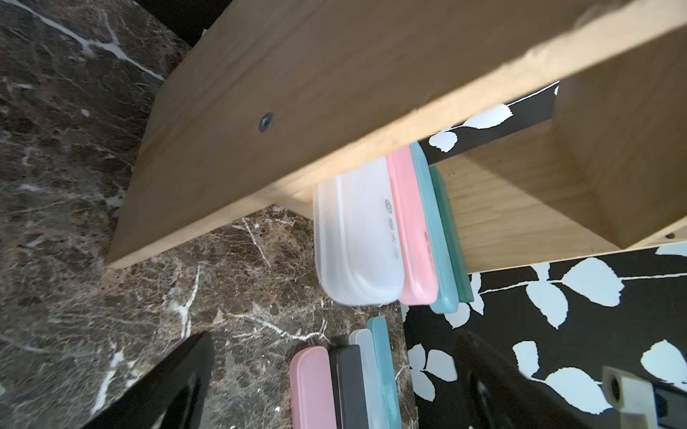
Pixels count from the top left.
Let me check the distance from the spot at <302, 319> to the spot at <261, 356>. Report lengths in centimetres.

8.7 cm

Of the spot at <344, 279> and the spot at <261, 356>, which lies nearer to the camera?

the spot at <344, 279>

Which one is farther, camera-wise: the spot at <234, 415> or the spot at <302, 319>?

the spot at <302, 319>

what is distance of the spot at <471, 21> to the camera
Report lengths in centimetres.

6.9 cm

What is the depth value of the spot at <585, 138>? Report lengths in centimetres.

29.7 cm

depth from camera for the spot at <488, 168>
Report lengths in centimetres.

40.9 cm

